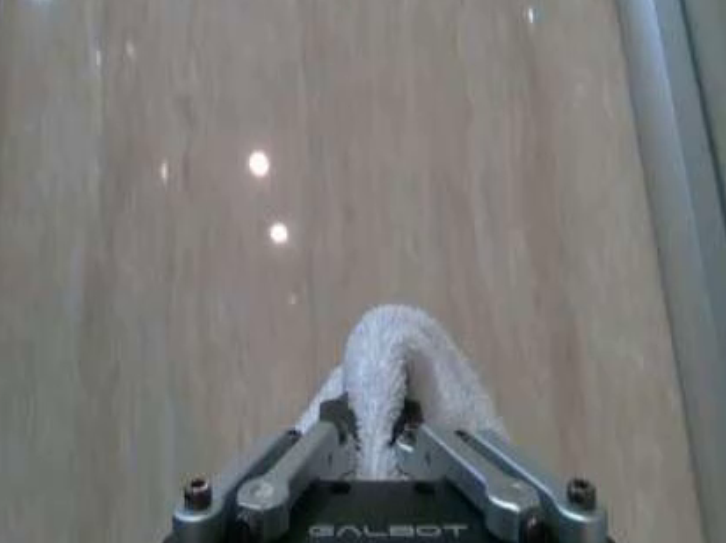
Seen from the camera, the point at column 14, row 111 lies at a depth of 49.4 cm.
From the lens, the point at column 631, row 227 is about 50.4 cm away.
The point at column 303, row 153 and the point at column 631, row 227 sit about 28.9 cm from each other.
